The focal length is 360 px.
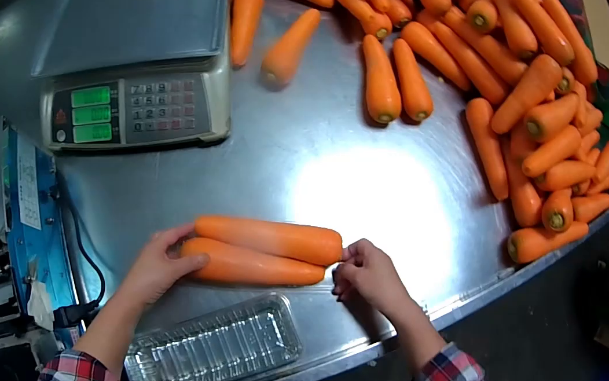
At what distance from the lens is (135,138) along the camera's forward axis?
508 millimetres

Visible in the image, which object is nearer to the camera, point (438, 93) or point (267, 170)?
point (267, 170)

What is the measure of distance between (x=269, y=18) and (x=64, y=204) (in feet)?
1.694

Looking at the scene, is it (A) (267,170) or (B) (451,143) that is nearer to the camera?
(A) (267,170)

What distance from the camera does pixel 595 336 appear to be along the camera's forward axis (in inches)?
42.01

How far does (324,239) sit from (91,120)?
409 millimetres

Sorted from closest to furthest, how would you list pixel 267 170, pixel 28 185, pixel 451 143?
1. pixel 28 185
2. pixel 267 170
3. pixel 451 143

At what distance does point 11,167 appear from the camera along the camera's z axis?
352 mm

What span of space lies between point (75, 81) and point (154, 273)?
0.344 m

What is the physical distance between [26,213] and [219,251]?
274mm

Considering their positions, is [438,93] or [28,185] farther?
[438,93]

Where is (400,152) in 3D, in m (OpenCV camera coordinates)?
(0.160, -0.064, 0.577)

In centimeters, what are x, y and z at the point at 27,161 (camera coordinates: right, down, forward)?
(-39.5, -4.8, 39.9)

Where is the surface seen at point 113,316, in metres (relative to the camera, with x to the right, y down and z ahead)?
(-0.205, 0.135, 0.329)

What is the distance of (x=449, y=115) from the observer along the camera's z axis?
0.613 meters

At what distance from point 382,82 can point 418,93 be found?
0.067 meters

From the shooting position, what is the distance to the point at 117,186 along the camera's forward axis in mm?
534

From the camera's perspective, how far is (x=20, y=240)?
13.10 inches

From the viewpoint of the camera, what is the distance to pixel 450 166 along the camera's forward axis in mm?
585

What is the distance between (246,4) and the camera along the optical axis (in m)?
0.576

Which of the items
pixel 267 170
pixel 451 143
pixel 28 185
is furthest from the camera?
pixel 451 143

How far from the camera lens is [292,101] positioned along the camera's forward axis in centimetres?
58.3

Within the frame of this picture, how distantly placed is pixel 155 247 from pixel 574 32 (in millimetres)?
733
